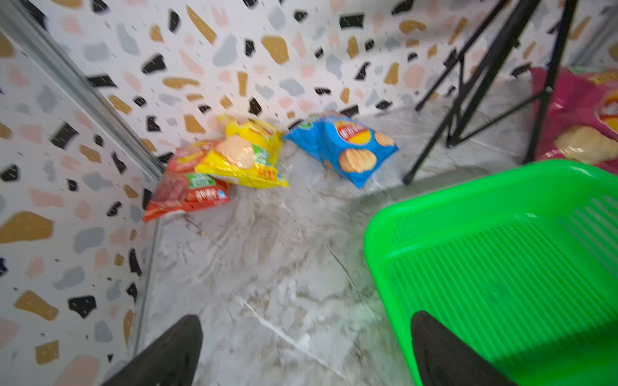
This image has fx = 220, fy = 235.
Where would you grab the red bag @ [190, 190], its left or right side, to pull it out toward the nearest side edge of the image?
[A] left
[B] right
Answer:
[A] left
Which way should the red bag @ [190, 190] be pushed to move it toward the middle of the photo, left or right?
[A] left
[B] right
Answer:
[B] right
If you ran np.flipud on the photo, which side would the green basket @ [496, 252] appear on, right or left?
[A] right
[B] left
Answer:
[A] right
